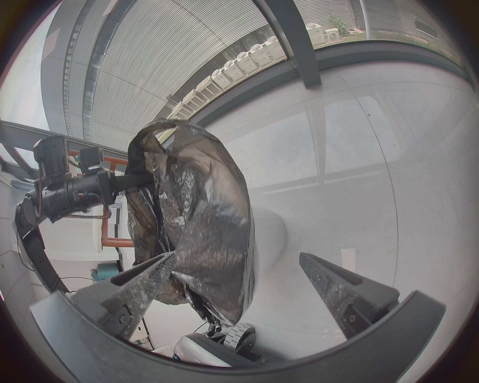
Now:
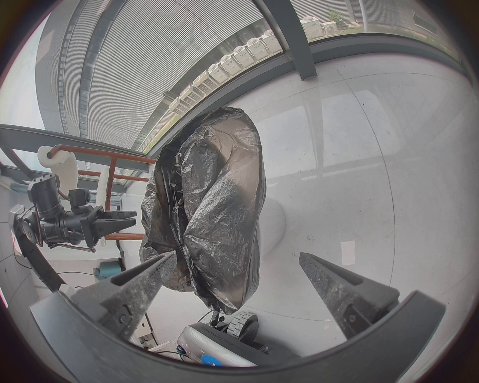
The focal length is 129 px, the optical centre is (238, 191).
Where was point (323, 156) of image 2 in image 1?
[325, 164]
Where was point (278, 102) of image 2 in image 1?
[280, 108]
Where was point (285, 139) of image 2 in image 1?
[287, 145]
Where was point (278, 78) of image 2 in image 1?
[281, 85]
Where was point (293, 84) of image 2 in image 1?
[297, 92]
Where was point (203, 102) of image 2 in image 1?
[207, 108]
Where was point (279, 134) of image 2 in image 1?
[281, 140]
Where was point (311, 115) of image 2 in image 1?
[314, 122]
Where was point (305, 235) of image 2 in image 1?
[306, 245]
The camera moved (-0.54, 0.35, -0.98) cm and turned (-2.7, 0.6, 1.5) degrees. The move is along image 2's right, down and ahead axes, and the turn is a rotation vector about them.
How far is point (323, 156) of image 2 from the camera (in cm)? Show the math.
Same point in image 1: (325, 164)
Lens distortion: too large to triangulate
Estimated depth ≈ 32.7 cm
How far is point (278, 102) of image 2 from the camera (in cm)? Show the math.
Same point in image 1: (280, 108)
Lens distortion: too large to triangulate
Estimated depth ≈ 41.7 cm
